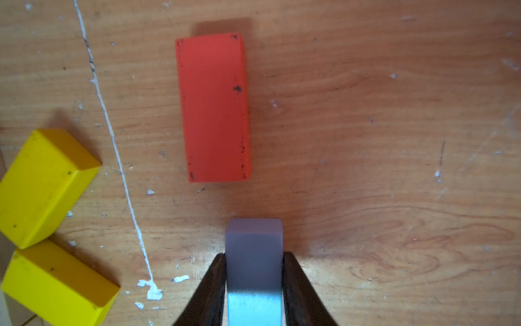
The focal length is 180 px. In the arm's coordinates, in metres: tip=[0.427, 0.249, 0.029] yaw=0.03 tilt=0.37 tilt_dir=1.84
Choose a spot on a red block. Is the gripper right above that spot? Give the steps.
Red block: at (214, 106)
Where the gripper would land: (256, 263)
Gap right in the image ≈ -0.020 m
Gap up in the image ≈ 0.074 m
Image right, in the arm's axes = (cos(yaw), sin(yaw)) = (cos(0.03), sin(0.03)) = (1.000, 0.030)
Image up, in the arm's axes = (-sin(yaw), cos(yaw)) = (-0.030, 1.000)
Move = gap right · image right + gap up · image up = -0.020 · (1.000, 0.030) + 0.074 · (-0.030, 1.000) = (-0.022, 0.073) m
Target = tip + move = (0.427, 0.249) + (-0.022, 0.073) = (0.405, 0.322) m
Distance to move = √((-0.022)² + 0.073²) = 0.076 m
Lined up (within 0.02 m)? 0.076 ≥ 0.02, so no
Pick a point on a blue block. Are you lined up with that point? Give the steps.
Blue block: at (253, 234)
Where the gripper would land: (256, 263)
Gap right in the image ≈ -0.001 m
Gap up in the image ≈ 0.018 m
Image right, in the arm's axes = (cos(yaw), sin(yaw)) = (cos(0.03), sin(0.03)) = (1.000, 0.030)
Image up, in the arm's axes = (-sin(yaw), cos(yaw)) = (-0.030, 1.000)
Move = gap right · image right + gap up · image up = -0.001 · (1.000, 0.030) + 0.018 · (-0.030, 1.000) = (-0.002, 0.018) m
Target = tip + move = (0.427, 0.249) + (-0.002, 0.018) = (0.425, 0.267) m
Distance to move = √((-0.002)² + 0.018²) = 0.018 m
Lined up (within 0.02 m)? 0.018 < 0.02, so yes
